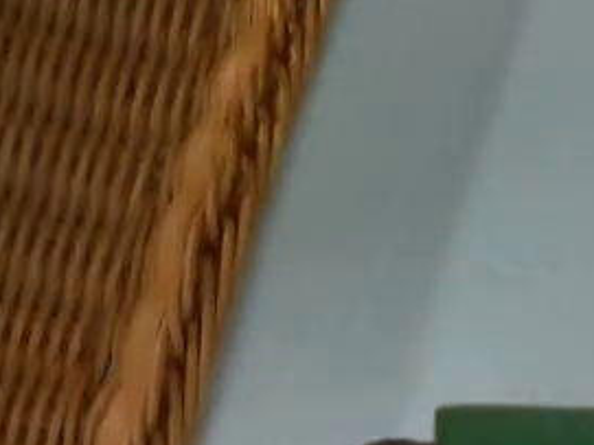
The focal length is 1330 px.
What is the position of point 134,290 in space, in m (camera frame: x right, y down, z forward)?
(-0.044, 0.018, 0.357)

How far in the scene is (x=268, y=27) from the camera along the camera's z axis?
312 millimetres

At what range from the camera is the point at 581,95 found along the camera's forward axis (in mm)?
369

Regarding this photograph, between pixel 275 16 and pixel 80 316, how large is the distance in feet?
0.341

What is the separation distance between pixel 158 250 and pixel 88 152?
0.128 feet

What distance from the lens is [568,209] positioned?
0.364 metres

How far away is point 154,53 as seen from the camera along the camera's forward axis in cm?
36.8

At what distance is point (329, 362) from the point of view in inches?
14.28

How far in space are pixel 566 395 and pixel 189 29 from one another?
0.141 meters

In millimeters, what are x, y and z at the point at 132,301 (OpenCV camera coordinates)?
(-44, 21, 356)

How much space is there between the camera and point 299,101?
0.312 m

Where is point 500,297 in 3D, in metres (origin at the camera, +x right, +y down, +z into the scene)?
(0.054, 0.020, 0.362)

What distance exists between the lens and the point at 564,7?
373mm

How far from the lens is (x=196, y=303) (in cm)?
30.2

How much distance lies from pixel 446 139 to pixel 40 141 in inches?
4.42

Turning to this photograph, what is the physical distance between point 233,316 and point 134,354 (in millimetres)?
49

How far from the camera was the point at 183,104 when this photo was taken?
1.199 feet

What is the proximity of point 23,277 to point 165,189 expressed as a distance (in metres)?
0.046
